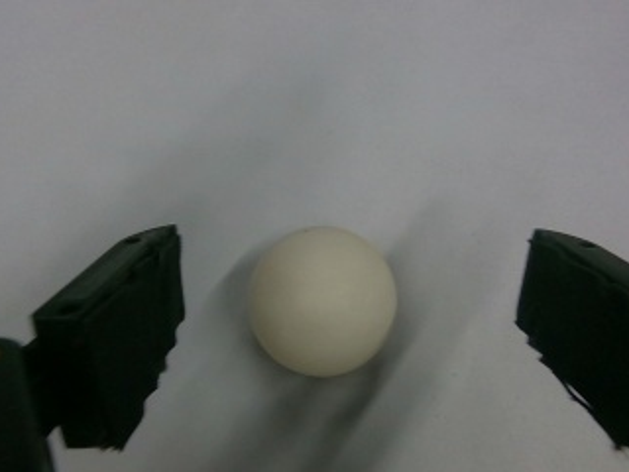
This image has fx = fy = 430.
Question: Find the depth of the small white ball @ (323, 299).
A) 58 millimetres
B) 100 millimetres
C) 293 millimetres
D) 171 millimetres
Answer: B)

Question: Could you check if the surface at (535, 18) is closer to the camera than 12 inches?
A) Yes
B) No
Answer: A)

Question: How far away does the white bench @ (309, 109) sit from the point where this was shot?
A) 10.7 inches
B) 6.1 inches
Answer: B)

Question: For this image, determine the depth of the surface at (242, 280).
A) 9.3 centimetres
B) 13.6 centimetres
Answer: B)

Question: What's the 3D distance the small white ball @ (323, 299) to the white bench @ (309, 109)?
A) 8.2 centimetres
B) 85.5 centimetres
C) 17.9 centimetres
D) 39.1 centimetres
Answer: A)

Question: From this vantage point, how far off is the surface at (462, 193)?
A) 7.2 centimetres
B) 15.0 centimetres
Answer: B)

